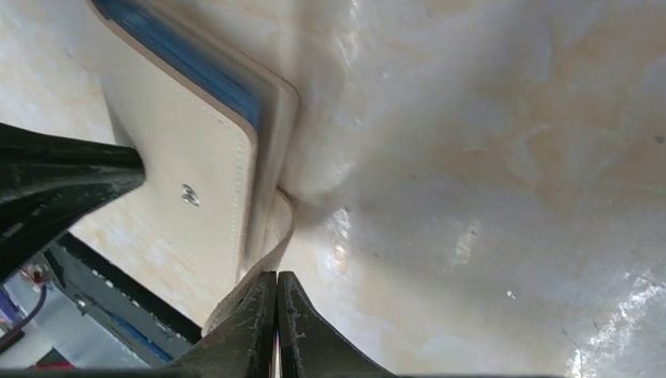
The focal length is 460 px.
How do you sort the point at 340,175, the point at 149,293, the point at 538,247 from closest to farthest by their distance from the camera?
the point at 538,247
the point at 340,175
the point at 149,293

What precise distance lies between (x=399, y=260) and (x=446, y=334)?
0.031 meters

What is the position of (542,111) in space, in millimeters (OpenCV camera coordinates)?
(41, -15, 96)

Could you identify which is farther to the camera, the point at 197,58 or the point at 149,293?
the point at 149,293

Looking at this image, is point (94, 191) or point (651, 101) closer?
point (651, 101)

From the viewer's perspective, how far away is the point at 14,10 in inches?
7.70

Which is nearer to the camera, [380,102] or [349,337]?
[380,102]

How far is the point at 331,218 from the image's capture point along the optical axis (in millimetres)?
152

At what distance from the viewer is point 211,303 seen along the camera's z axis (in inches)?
10.11

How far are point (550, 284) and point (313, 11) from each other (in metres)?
0.089

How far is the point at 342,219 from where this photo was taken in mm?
149

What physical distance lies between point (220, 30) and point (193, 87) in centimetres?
2.0

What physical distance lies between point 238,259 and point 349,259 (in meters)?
0.041

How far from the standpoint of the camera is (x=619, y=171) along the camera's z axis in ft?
0.309

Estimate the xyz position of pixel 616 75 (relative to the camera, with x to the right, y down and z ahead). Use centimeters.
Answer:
(4.9, -2.0, 8.6)

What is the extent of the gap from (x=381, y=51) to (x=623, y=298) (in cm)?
7.9

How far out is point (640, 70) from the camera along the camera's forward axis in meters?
0.083

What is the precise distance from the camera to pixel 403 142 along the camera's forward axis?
0.119m

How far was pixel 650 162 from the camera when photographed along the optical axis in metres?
0.090

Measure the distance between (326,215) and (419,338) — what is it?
0.179 ft

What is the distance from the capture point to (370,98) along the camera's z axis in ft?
0.383

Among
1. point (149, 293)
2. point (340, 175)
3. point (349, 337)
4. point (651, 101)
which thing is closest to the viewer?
point (651, 101)

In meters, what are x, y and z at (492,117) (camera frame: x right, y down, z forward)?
(0.034, -0.015, 0.103)
